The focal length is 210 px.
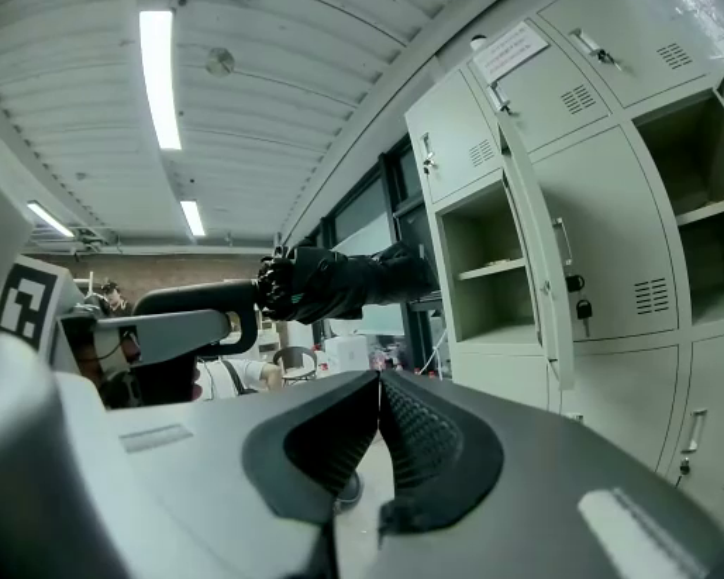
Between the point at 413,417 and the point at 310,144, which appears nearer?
the point at 413,417

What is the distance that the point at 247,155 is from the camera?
1970 millimetres

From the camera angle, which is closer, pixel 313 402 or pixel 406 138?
pixel 313 402

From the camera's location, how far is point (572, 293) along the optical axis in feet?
0.912

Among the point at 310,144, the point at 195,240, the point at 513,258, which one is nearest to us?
the point at 513,258

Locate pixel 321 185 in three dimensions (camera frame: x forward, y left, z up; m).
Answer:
(2.463, 0.522, 1.297)

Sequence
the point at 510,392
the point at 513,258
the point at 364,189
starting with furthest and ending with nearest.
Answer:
the point at 364,189, the point at 513,258, the point at 510,392

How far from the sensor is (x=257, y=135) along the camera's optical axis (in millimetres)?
1709

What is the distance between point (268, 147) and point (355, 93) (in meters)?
1.101

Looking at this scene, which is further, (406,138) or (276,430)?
(406,138)

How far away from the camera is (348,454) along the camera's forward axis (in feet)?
0.276

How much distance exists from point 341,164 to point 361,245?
3.118ft

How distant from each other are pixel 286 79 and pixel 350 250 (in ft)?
6.435

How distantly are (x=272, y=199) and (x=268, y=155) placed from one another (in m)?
1.040

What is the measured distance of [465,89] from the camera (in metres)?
0.436

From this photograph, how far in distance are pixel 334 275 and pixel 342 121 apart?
220.6 centimetres

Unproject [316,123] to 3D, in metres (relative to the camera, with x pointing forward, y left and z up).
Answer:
(1.682, 0.474, 1.584)

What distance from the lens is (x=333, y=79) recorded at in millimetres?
1217

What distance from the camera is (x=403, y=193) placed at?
1.866 meters

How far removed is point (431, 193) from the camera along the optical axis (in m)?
0.620

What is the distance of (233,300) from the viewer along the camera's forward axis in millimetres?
184

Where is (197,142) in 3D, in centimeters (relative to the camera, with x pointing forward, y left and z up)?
(158.0, 170.7, 142.1)

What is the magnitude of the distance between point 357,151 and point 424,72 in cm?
99.1
